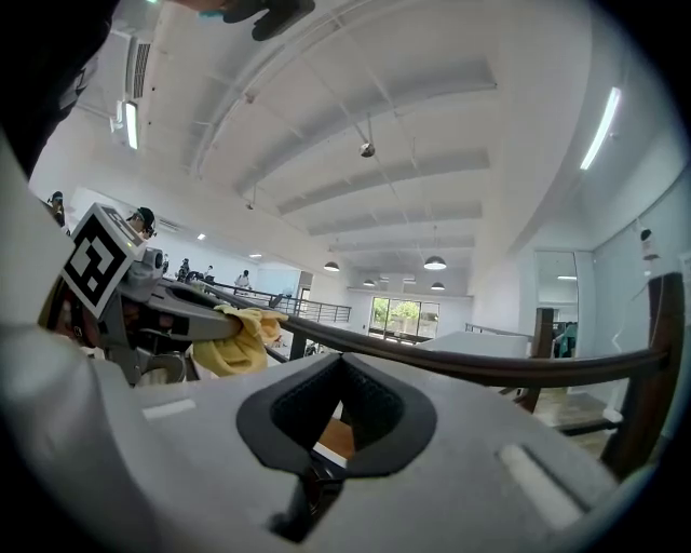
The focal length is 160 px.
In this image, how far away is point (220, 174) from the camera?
3142mm

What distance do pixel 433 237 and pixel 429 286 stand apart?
199.3 centimetres

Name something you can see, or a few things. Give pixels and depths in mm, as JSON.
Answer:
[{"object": "cloth", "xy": [240, 338], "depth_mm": 161}]

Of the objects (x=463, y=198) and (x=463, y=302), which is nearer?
(x=463, y=198)

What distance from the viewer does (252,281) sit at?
540.3 centimetres

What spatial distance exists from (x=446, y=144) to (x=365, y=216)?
2.87m

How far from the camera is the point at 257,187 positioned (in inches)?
145.99

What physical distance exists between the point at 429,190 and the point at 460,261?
341.9cm

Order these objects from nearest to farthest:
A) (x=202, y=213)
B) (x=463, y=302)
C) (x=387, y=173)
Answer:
(x=387, y=173) → (x=202, y=213) → (x=463, y=302)

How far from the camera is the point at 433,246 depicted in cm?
470.7

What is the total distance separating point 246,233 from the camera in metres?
4.41

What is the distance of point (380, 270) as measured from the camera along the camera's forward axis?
636.3 centimetres

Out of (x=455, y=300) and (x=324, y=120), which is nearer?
(x=324, y=120)

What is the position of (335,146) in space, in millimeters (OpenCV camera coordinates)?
(-102, -2250, 2491)

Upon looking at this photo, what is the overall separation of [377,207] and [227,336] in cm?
450.3

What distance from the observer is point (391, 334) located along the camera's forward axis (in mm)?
5762

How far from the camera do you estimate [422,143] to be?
6.997 ft

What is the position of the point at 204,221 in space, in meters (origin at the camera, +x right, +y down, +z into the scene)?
(-3.780, -1.399, 3.648)
